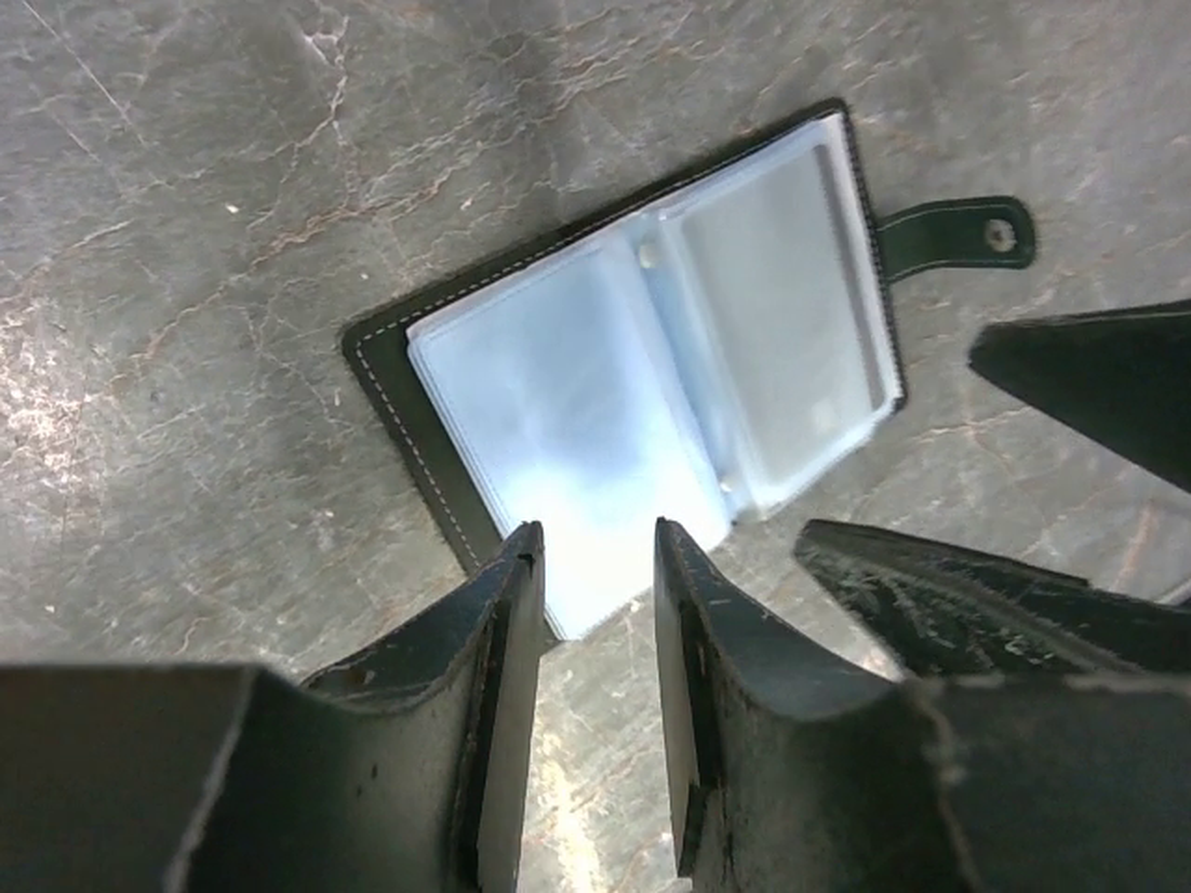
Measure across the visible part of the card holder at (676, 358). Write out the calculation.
Actual size ≈ 17.5 cm
Edges: (428, 501), (980, 199)
Size in the image = sqrt((980 - 428)^2 + (501 - 199)^2) = 629 px
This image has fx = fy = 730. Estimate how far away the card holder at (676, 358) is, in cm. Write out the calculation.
Depth = focal length * actual size / size in the image = 730 * 17.5 / 629 = 20.3 cm
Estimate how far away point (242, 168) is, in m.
0.149
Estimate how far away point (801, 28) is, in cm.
20.2
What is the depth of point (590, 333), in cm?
18.5
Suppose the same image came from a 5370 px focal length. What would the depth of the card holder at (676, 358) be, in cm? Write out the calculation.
Depth = focal length * actual size / size in the image = 5370 * 17.5 / 629 = 149.4 cm
